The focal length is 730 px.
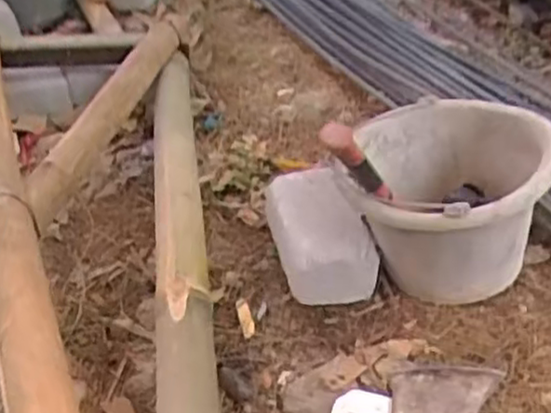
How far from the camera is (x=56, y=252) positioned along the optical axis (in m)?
1.005

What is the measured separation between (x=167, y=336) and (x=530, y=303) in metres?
0.424

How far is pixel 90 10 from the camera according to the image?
1.630m

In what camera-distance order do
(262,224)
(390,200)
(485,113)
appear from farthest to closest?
(262,224), (485,113), (390,200)

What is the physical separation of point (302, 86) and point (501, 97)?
340 millimetres

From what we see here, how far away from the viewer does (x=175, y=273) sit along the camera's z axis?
2.599ft

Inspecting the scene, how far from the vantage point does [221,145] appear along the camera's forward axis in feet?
3.983

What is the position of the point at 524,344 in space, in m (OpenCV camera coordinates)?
(0.270, 0.150, 0.802)

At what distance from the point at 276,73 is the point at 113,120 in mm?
405

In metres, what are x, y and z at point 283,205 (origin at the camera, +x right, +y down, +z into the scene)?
(0.010, -0.002, 0.945)

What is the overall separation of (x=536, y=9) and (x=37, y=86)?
941 mm

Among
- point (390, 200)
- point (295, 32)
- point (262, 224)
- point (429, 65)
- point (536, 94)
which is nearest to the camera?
point (390, 200)

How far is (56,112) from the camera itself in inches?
52.40

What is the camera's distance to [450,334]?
822 millimetres

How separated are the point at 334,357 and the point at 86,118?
470 mm

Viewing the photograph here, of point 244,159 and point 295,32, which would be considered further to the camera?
point 295,32

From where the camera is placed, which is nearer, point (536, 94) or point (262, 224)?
point (262, 224)

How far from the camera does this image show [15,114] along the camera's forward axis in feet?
4.330

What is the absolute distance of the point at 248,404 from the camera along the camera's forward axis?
2.553ft

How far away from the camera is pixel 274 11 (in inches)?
61.54

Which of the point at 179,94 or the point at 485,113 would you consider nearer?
the point at 485,113

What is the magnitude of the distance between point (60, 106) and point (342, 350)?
761mm

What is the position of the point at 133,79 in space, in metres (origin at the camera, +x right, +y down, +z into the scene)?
(-0.222, -0.199, 1.134)
